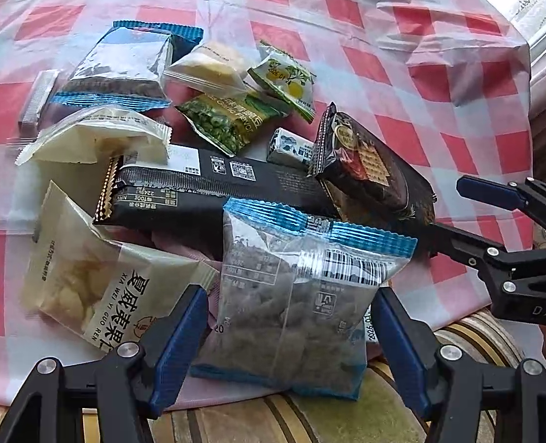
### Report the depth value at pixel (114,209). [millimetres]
108

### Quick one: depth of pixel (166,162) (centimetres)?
13.7

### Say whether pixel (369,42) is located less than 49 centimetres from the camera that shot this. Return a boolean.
true

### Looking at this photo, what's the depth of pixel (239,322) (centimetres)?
10.8

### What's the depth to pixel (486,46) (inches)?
11.5

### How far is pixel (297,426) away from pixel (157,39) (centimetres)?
23.8

